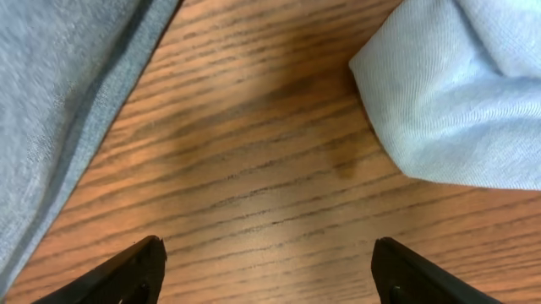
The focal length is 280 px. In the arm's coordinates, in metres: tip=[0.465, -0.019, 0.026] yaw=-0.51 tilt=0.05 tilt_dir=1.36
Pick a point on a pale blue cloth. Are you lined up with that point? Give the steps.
Pale blue cloth: at (445, 67)
Going straight down, the gripper lands at: (269, 203)
Error right in the picture ≈ 0.061 m
Error up in the picture ≈ 0.059 m
Picture right, in the arm's axes = (cos(yaw), sin(yaw)) = (cos(-0.51), sin(-0.51)) = (0.873, -0.488)
Picture up, in the arm's axes = (-sin(yaw), cos(yaw)) = (0.488, 0.873)
Move = error right · picture right + error up · picture up = 0.061 · (0.873, -0.488) + 0.059 · (0.488, 0.873) = (0.082, 0.022) m
Target = tip + move = (0.465, -0.019) + (0.082, 0.022) = (0.547, 0.003) m
Length of the move = √(0.082² + 0.022²) = 0.085 m
Lined up (within 0.02 m)? 0.085 ≥ 0.02, so no
